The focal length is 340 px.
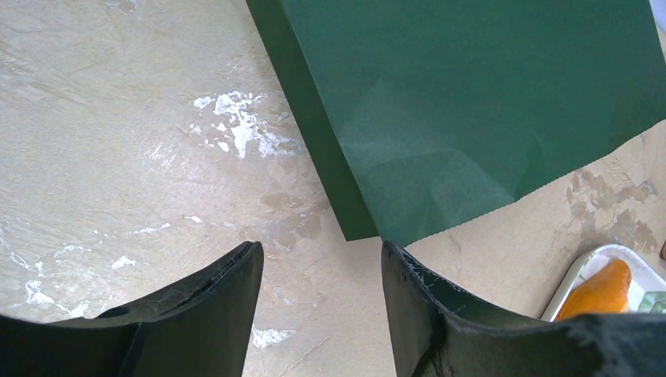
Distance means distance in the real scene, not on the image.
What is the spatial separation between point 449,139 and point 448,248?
0.424 feet

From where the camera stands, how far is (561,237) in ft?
1.002

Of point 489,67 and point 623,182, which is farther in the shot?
point 623,182

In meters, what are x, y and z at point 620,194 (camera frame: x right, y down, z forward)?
(0.274, 0.002, 0.325)

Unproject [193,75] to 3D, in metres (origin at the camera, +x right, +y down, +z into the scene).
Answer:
(-0.098, -0.079, 0.228)

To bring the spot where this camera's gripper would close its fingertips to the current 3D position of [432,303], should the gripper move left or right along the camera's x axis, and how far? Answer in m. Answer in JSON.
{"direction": "right", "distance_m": 0.030}

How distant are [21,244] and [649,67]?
411 mm

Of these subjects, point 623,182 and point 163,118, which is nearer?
point 163,118

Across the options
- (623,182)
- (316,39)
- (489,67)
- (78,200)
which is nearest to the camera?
(316,39)

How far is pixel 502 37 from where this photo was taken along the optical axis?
18.9 centimetres

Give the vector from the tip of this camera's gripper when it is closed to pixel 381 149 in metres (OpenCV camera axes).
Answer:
(0.028, -0.044, 0.016)

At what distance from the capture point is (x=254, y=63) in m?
0.238

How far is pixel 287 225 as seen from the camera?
0.794 ft

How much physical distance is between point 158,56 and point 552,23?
248mm

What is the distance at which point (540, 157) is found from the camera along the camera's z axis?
0.605ft

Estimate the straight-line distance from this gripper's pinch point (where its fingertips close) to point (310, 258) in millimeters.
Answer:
101

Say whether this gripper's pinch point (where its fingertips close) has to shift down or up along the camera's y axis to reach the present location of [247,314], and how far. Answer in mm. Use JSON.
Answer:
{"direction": "down", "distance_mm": 21}

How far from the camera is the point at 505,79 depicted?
187 mm

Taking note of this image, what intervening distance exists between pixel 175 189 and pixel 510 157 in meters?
0.206

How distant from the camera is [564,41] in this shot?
0.201m

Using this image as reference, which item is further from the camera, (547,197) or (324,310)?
(547,197)

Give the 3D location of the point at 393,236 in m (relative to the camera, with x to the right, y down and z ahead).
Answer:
(0.027, 0.022, 0.165)

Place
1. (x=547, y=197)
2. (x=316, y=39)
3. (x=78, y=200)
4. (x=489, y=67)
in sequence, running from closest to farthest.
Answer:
(x=316, y=39), (x=489, y=67), (x=78, y=200), (x=547, y=197)

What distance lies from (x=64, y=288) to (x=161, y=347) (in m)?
0.200

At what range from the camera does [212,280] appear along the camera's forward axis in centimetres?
9.6

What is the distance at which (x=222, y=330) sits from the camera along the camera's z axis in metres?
0.095

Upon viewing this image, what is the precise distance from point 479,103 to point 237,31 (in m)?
0.169
